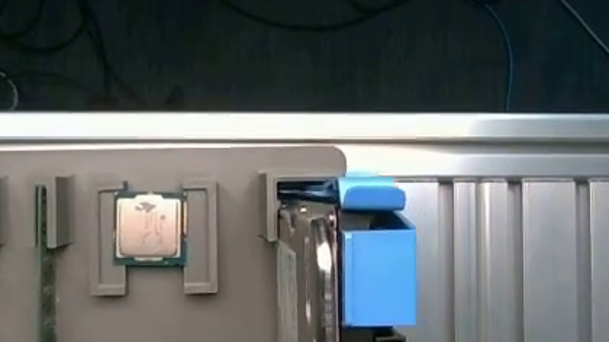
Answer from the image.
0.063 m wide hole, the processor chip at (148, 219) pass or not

yes

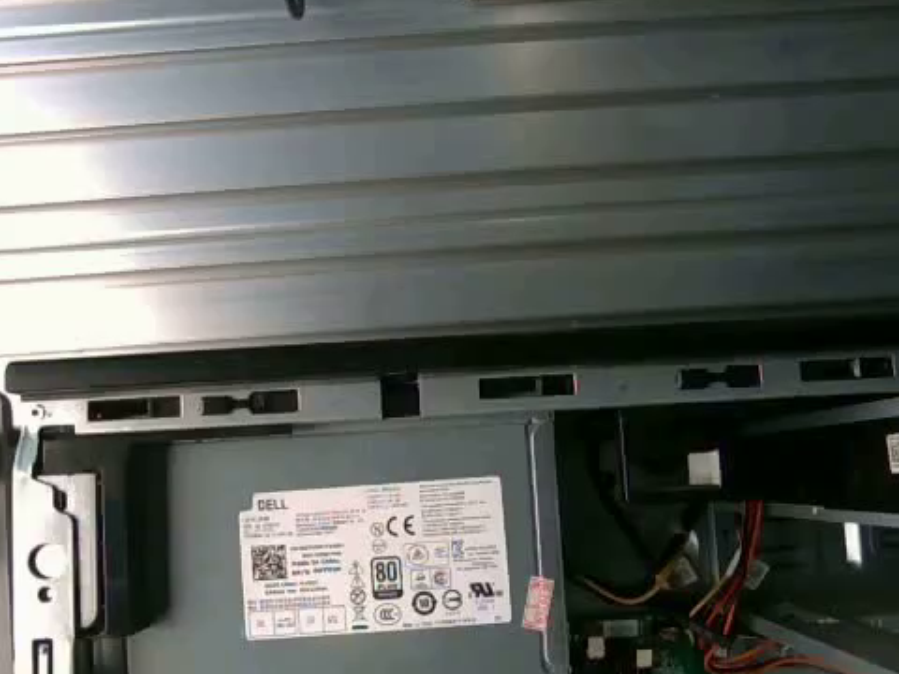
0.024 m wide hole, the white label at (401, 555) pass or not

no

